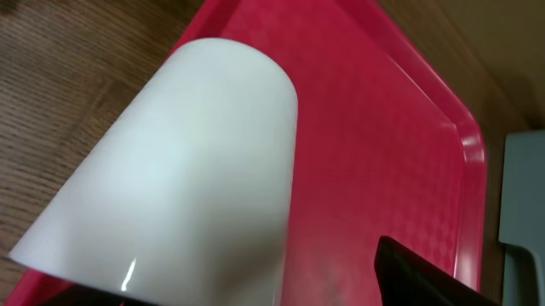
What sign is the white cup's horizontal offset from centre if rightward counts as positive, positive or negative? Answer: negative
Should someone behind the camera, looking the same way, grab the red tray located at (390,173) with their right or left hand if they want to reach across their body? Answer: left
